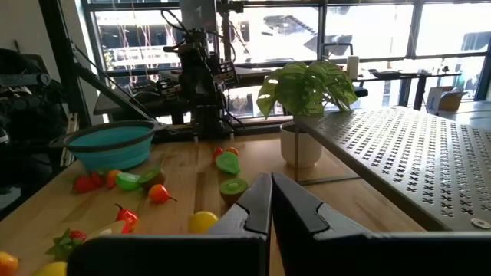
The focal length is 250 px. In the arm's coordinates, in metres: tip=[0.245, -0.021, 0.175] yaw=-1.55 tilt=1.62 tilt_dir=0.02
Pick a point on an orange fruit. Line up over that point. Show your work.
Orange fruit: pixel (9, 261)
Spot straight below the gripper: below the image
Offset right in the image ≈ -0.315 m
Offset up in the image ≈ 0.142 m
Image right, in the arm's axes = (cos(yaw), sin(yaw)) = (cos(-1.55), sin(-1.55)) = (0.021, -1.000)
Image up, in the arm's axes = (-sin(yaw), cos(yaw)) = (1.000, 0.021)
Move = offset right * image right + offset up * image up = -0.315 * (0.021, -1.000) + 0.142 * (1.000, 0.021) = (0.135, 0.318) m
New position = tip + move = (0.245, -0.021) + (0.135, 0.318) = (0.380, 0.297) m
Length of the move = sqrt(0.135^2 + 0.318^2) = 0.345 m
Lined up before the move (within 0.02 m)? 0.345 >= 0.02, so no
